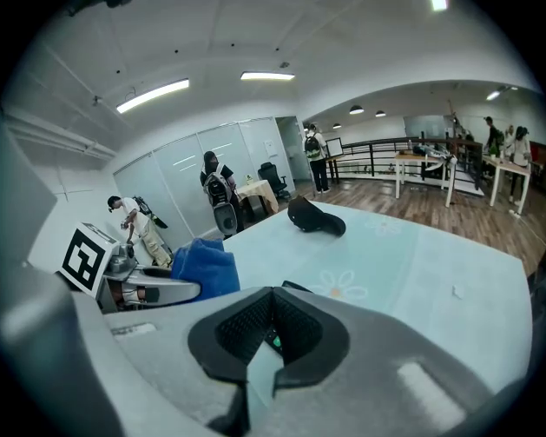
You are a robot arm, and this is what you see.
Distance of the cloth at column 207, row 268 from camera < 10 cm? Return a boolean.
false
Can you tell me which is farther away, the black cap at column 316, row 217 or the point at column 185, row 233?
the point at column 185, row 233
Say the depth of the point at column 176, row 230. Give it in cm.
274.3 cm
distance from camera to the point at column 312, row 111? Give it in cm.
329.0 cm
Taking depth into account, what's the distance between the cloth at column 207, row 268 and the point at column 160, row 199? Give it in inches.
133.2 in
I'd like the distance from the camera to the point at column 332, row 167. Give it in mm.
3682 mm
